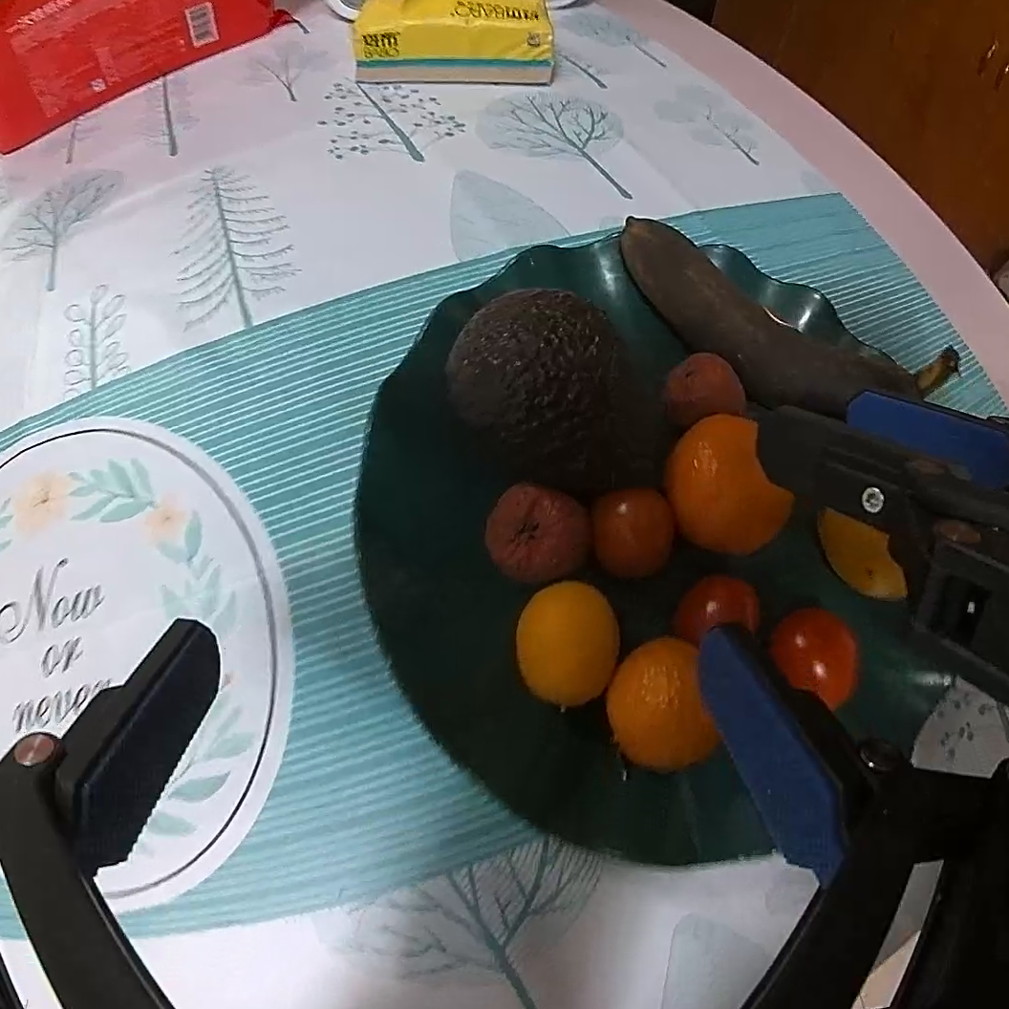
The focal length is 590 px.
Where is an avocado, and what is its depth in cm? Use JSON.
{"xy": [537, 375], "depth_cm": 16.4}
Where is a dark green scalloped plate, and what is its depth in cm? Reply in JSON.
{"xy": [416, 540], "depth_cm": 18.4}
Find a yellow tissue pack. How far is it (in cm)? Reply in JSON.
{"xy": [455, 31], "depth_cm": 30.9}
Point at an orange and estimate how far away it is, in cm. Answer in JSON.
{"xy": [656, 703], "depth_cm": 14.2}
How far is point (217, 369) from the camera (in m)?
0.237
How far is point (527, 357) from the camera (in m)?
0.166
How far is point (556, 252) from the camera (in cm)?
22.9
